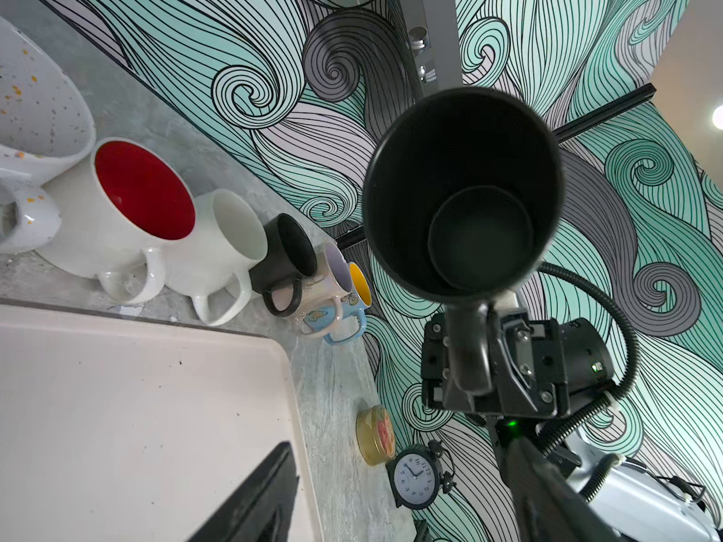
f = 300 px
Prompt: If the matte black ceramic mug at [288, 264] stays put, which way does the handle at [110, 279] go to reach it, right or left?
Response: right

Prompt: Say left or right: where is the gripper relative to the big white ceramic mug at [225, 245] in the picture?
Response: right

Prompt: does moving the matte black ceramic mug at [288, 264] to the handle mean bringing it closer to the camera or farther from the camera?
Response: closer

